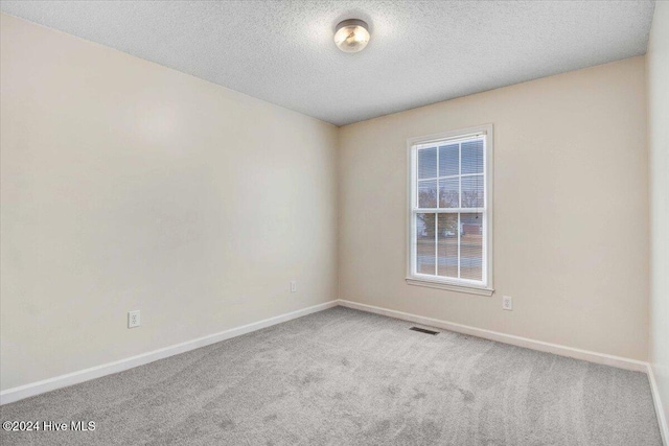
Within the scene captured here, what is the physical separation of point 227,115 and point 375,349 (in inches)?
105

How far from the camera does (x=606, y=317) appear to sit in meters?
2.74

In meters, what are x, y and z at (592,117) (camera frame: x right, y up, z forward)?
(2.15, 0.88, 2.80)

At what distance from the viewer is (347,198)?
4.58 meters

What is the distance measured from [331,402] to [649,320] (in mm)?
2446

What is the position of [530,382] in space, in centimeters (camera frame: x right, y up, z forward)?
(141, -115, 242)

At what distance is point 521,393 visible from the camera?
7.46ft

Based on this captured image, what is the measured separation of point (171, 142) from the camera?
2936 mm

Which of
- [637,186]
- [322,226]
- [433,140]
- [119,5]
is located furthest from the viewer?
[322,226]

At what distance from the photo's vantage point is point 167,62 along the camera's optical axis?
110 inches

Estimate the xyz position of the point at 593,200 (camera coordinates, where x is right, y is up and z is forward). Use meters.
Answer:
(2.15, 0.19, 2.79)

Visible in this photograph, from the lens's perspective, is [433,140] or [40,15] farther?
[433,140]

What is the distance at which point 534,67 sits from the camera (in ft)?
9.26

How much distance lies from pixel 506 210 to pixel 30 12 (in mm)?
3944

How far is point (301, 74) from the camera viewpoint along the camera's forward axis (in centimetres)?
301

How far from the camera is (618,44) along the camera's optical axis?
2.45 metres

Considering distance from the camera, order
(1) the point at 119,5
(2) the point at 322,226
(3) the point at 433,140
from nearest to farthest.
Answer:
(1) the point at 119,5 < (3) the point at 433,140 < (2) the point at 322,226

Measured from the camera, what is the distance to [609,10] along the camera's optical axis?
6.81ft

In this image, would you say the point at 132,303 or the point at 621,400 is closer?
the point at 621,400

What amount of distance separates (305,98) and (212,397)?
290cm

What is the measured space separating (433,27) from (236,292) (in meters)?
2.88

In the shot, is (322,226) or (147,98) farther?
(322,226)

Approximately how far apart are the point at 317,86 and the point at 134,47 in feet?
5.02
